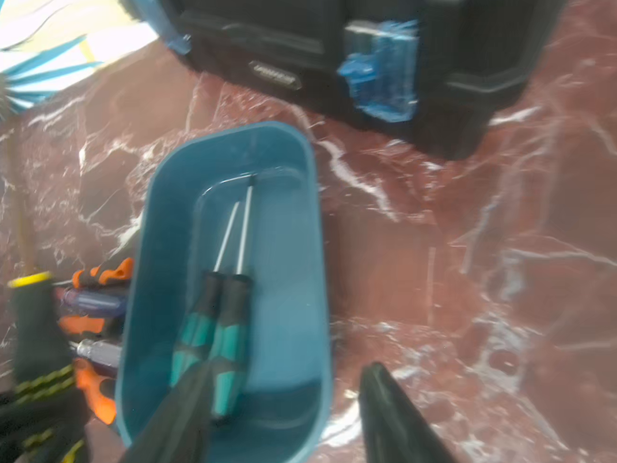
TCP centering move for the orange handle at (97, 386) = left: 17.3 centimetres, down: 18.9 centimetres
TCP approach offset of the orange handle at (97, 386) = 12.5 centimetres
